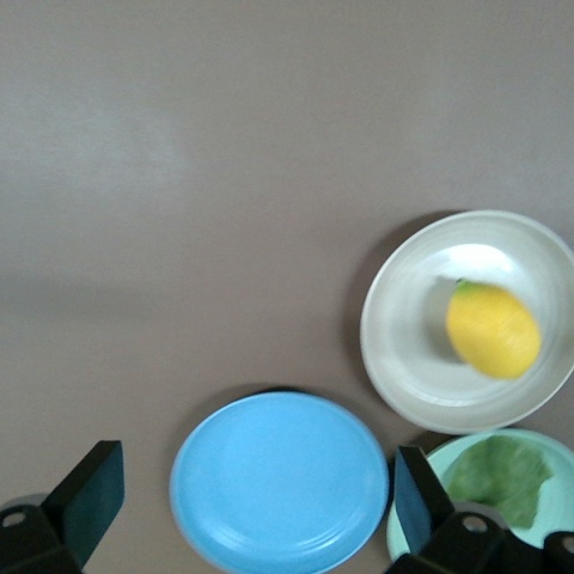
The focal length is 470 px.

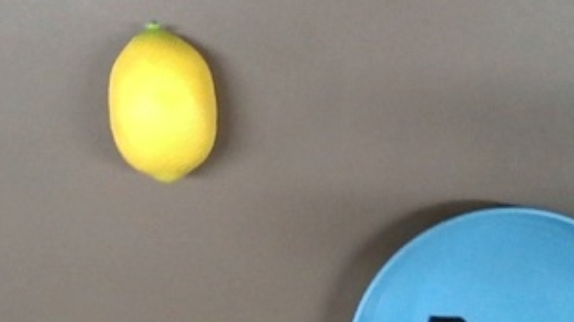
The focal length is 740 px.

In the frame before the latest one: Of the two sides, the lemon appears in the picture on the right.
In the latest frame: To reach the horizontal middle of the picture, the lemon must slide right.
